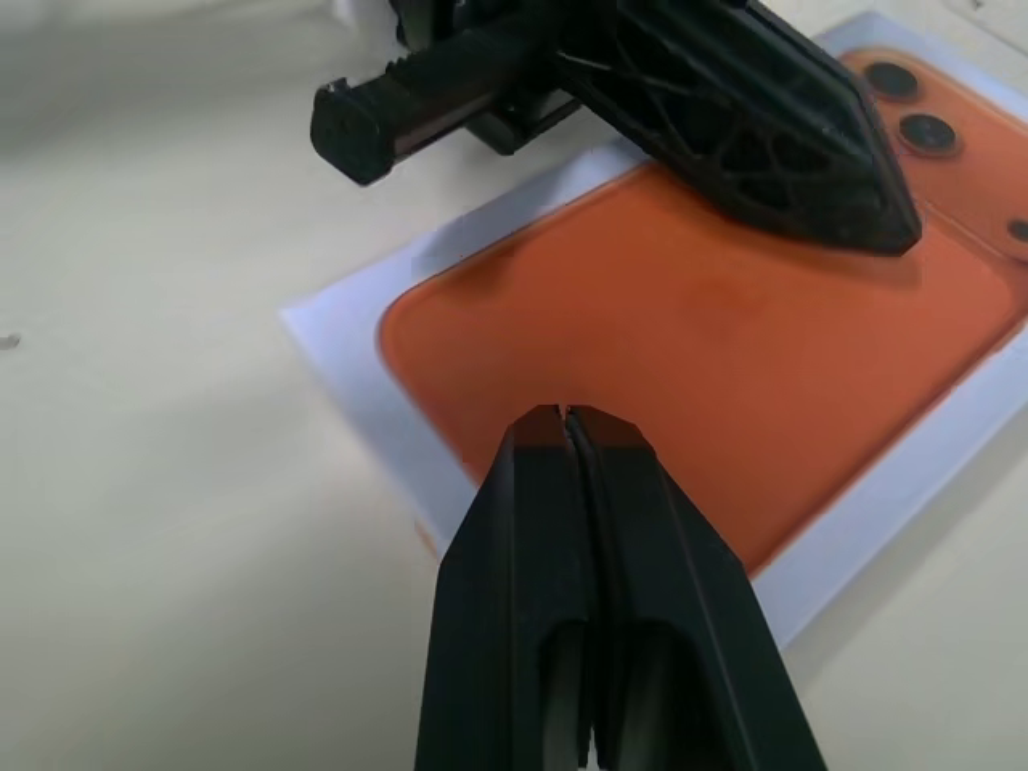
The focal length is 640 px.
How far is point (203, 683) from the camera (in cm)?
10.8
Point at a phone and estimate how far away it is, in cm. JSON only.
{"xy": [768, 360], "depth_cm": 11.9}
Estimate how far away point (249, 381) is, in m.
0.129
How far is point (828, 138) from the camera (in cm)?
11.1
